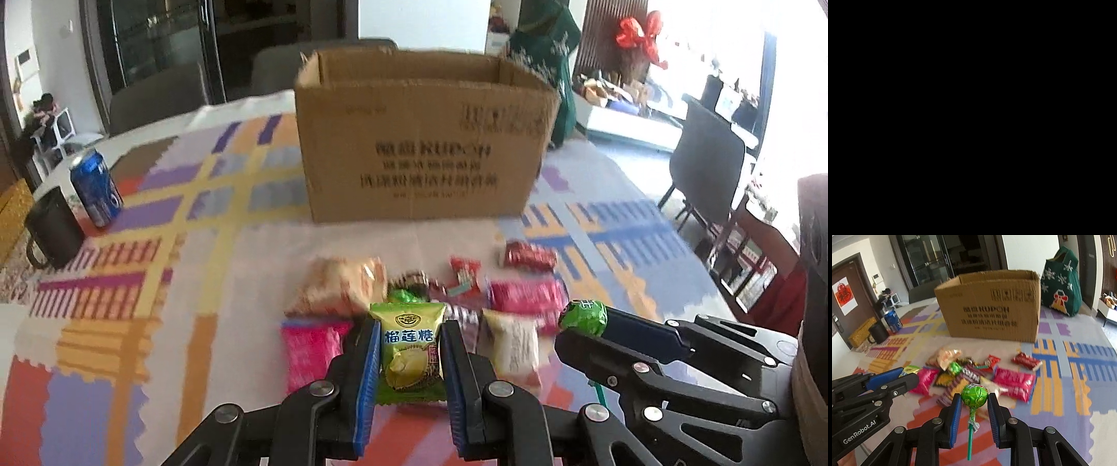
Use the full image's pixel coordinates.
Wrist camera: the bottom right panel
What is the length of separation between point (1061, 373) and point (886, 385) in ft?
0.90

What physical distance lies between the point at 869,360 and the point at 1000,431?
58.3cm

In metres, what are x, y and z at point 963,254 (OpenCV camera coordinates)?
(-0.300, -2.856, 2.943)

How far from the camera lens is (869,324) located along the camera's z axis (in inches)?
27.23

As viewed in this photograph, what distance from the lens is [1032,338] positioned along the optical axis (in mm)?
272

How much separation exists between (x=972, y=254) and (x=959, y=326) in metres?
3.75

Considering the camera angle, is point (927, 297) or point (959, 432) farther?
point (927, 297)

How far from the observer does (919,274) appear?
1621mm

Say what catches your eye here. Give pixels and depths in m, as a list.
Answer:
- green knitted bag (1062, 288): 0.300 m
- green lollipop (975, 396): 0.105 m

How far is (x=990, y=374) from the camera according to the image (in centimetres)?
24.1

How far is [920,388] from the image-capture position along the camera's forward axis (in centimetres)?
22.6

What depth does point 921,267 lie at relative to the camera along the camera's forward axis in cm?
152.8

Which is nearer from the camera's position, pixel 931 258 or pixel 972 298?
pixel 972 298

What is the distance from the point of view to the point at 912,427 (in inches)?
7.19

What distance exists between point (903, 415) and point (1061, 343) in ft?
1.30

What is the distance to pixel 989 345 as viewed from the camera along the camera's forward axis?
0.31 metres

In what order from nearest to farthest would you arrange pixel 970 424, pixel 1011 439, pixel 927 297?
pixel 1011 439 < pixel 970 424 < pixel 927 297

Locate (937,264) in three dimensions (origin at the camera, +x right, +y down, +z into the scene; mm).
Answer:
(-519, -1235, 1448)
